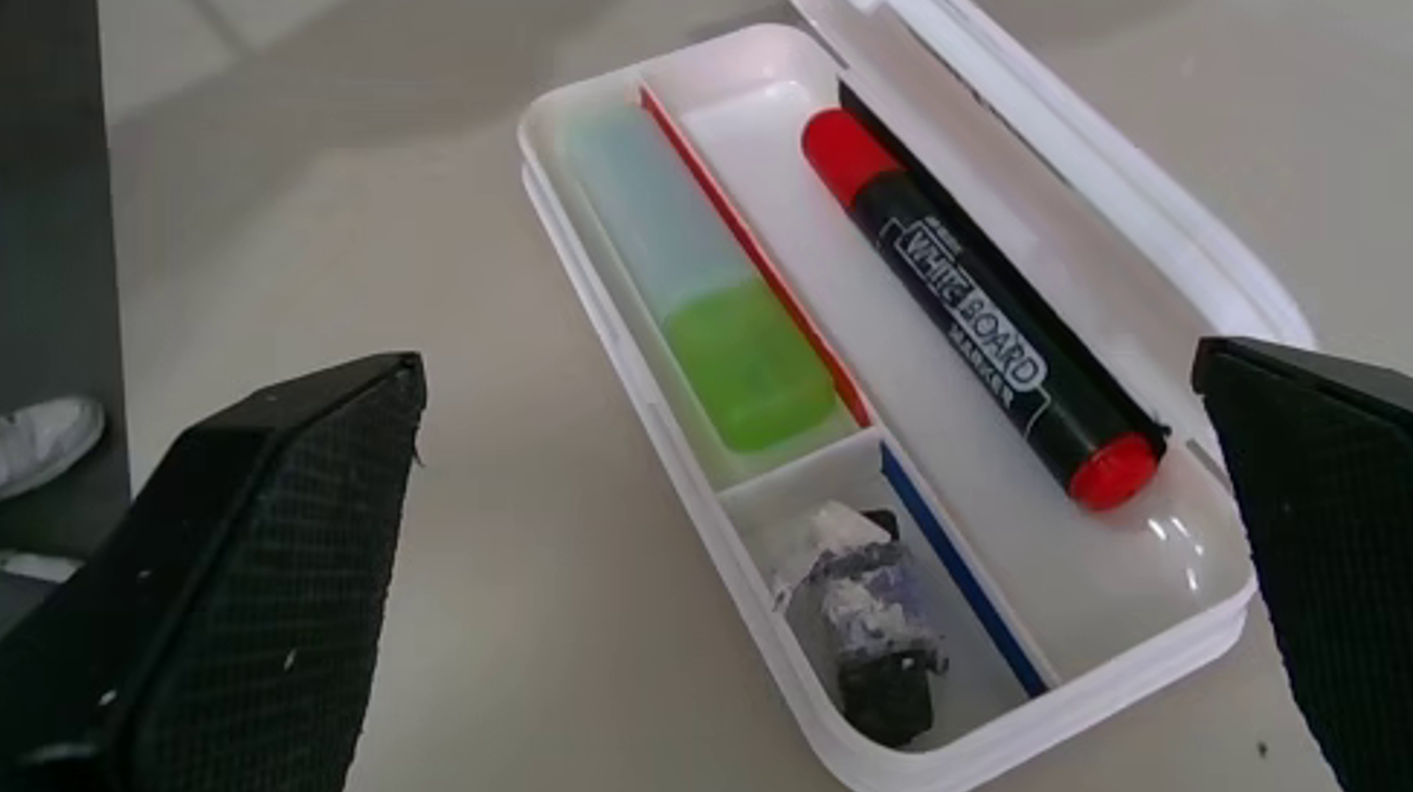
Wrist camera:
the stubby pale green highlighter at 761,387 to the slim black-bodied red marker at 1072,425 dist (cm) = 6.2
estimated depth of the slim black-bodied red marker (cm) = 22.2
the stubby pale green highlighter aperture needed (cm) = 2.5
